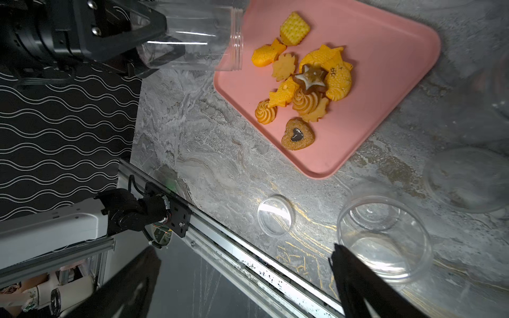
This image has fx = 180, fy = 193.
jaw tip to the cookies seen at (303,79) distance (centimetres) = 23.5
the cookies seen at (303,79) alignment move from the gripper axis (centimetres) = right: 7.8; up: 6.5
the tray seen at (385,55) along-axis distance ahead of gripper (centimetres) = 20.5
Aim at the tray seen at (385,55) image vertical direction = up
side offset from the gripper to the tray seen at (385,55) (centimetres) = right: 18.3
